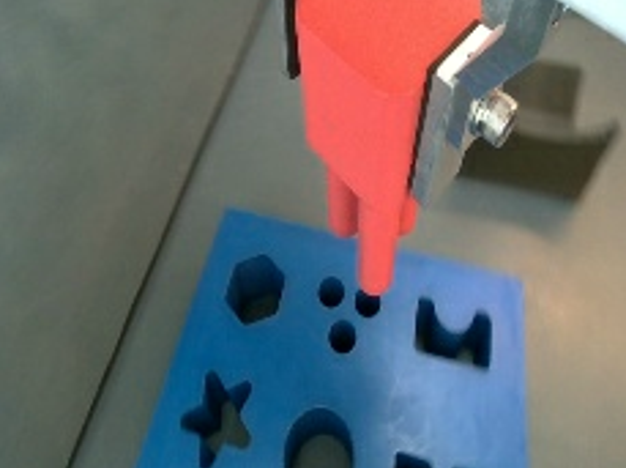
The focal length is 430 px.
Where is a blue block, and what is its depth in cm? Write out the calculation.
Location: (422, 384)
Endpoints: (168, 377), (523, 377)
Apparent size = 523 - 168 = 355 px
Physical size ≈ 23.1 cm
Depth = focal length * physical size / apparent size = 430 * 23.1 / 355 = 28.0 cm
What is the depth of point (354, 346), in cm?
30.9
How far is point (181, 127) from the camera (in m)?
0.415
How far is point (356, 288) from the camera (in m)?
0.305
